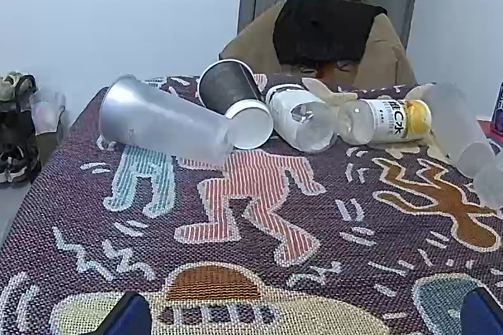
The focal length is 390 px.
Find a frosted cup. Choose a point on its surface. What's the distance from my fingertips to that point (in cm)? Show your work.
Where the fingertips would meet: pixel (303, 285), depth ≈ 13.1 cm
Frosted cup: pixel (161, 129), depth ≈ 41.4 cm
Forward = object depth - fingertip depth = 41.4 - 13.1 = 28.3 cm
Right of the fingertips ≈ -16.0 cm
Down from the fingertips ≈ -9.7 cm
Distance = √(forward² + right² + down²) = √(28.3² + (-16.0)² + (-9.7)²) = 33.9 cm
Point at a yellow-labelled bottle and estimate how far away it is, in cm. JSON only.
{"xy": [386, 121], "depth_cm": 51.6}
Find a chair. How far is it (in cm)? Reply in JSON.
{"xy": [389, 60], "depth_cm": 102.1}
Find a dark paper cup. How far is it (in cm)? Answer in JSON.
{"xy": [234, 100], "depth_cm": 46.4}
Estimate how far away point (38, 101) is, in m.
1.54
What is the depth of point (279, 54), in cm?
114.6
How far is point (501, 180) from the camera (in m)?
0.41
